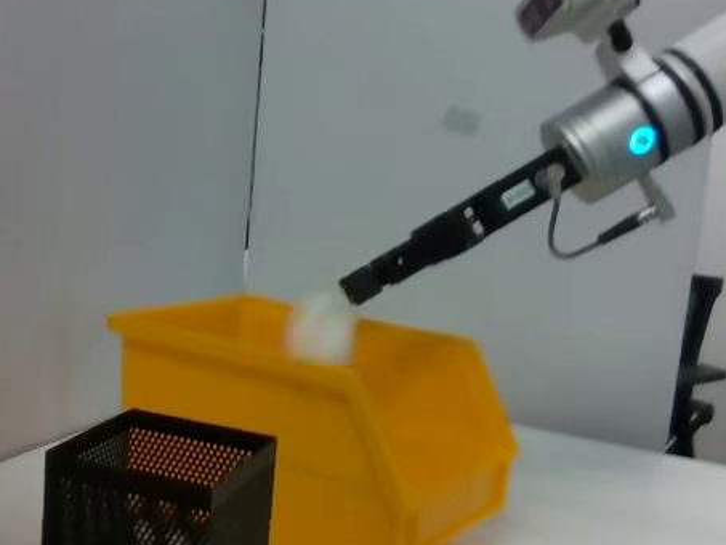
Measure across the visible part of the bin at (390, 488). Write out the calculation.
Real size ≈ 23.3 cm
Opposite edges: (124, 403), (507, 480)
Apparent size = √((507 - 124)² + (480 - 403)²) = 391 px
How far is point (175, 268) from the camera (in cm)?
85.0
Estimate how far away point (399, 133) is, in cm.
89.6
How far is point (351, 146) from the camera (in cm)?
91.7
